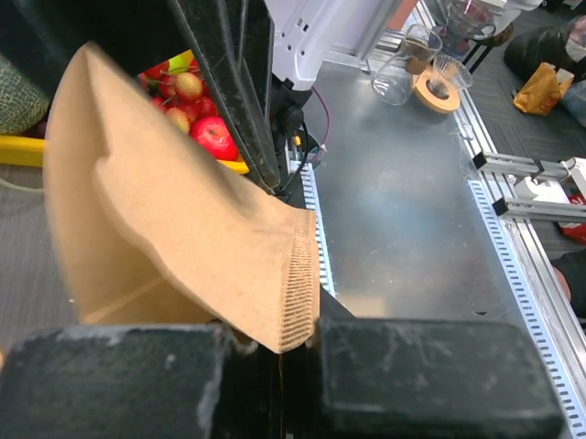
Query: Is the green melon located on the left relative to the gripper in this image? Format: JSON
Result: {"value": true}
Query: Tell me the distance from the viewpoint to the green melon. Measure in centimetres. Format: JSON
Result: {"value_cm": 37.6}
